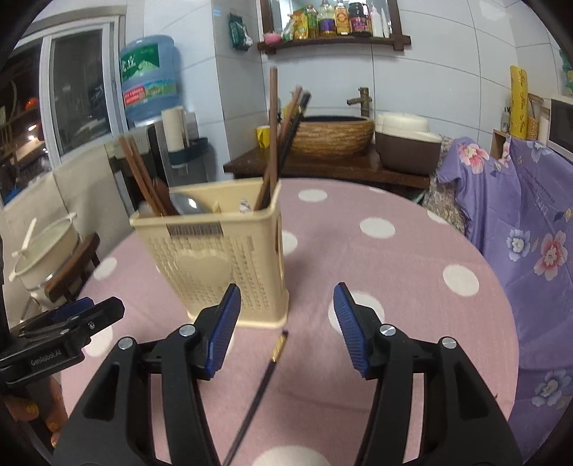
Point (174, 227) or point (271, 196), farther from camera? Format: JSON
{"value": "point (271, 196)"}
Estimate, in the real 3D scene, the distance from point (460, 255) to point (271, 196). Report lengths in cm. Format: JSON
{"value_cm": 34.5}
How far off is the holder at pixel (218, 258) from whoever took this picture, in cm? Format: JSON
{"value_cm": 18.3}
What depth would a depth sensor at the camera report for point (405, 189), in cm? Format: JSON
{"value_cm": 66.9}
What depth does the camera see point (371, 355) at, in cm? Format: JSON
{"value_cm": 6.7}
